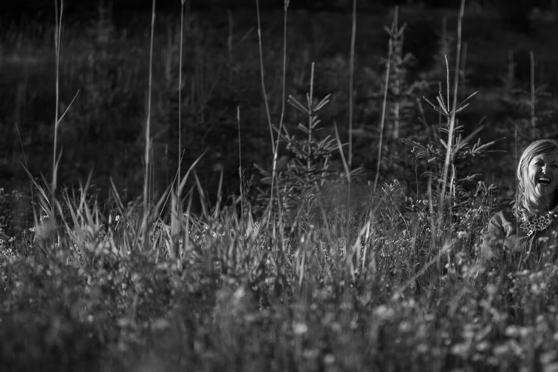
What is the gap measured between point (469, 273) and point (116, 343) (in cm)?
129

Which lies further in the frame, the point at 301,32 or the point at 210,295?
the point at 301,32

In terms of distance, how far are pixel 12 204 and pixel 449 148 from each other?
4.62 m

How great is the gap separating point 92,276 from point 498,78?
921 inches

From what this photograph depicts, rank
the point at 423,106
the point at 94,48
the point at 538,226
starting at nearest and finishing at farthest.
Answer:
the point at 538,226, the point at 423,106, the point at 94,48

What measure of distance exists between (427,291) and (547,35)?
3131cm

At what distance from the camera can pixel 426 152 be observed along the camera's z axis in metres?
4.31

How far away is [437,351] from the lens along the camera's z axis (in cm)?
184

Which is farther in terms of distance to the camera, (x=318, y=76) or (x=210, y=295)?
(x=318, y=76)

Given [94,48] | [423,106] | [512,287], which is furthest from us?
[94,48]

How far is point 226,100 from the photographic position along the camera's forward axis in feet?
33.5

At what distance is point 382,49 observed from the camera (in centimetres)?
2572

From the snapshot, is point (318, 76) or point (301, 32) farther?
point (301, 32)

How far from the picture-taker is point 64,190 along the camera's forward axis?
14.1 feet

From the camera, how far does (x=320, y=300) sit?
2462 millimetres

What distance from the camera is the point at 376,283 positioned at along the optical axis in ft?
9.22

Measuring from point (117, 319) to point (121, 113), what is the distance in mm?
14465

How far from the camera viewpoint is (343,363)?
189cm

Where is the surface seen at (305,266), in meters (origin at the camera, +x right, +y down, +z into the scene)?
(0.12, 0.36, 2.94)

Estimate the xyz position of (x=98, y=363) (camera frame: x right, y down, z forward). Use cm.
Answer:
(-56, 55, 214)

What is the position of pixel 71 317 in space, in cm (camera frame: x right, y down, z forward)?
(-71, 45, 237)

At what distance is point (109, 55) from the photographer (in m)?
19.9

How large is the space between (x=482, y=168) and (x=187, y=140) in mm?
6329
